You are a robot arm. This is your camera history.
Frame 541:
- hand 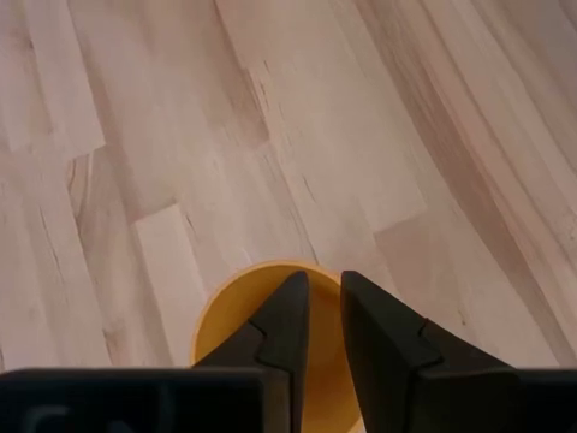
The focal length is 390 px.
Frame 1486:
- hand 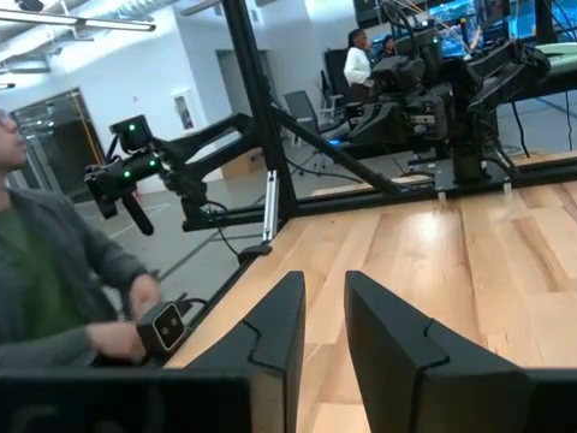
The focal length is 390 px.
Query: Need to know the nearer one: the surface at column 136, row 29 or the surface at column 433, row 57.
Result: the surface at column 433, row 57
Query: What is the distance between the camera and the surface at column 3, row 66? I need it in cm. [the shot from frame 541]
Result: 39.2 cm
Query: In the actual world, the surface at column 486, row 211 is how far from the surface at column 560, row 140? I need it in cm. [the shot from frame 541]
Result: 7.9 cm
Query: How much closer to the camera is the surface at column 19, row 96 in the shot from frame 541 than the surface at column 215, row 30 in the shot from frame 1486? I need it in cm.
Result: 474.6 cm
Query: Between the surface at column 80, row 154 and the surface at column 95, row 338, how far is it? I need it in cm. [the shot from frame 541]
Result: 16.4 cm
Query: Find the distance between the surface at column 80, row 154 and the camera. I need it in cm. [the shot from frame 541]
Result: 35.9 cm
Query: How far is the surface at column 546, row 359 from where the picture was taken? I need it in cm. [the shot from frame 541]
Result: 27.2 cm
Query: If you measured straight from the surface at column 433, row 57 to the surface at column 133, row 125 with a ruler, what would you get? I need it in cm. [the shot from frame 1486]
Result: 58.0 cm
